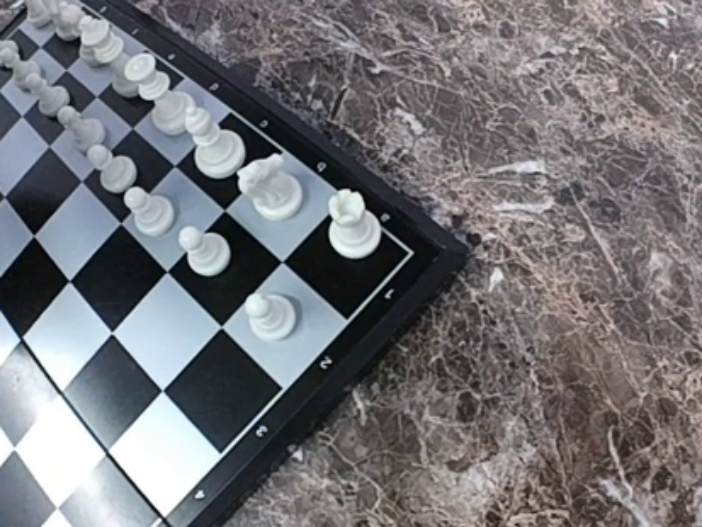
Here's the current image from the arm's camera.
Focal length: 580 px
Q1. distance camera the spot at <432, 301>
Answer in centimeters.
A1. 20.5cm

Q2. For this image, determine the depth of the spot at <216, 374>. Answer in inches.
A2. 7.7in

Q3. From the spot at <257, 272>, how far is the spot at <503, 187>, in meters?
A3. 0.100m

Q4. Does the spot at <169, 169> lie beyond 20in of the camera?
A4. No

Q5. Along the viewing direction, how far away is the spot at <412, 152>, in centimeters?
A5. 23.2cm

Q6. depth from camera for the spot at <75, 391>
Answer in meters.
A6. 0.201m

